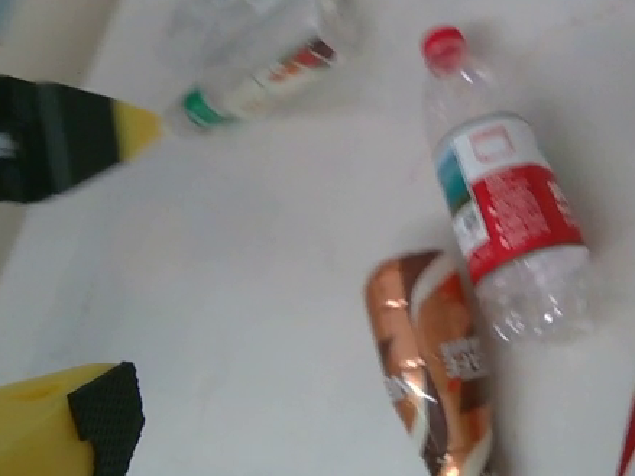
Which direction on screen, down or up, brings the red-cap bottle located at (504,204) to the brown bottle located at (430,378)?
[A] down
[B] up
[A]
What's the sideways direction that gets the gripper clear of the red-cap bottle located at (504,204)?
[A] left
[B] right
[A]
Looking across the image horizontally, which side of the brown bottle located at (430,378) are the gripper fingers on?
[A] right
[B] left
[B]
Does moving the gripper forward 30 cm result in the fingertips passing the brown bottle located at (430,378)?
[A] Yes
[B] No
[A]
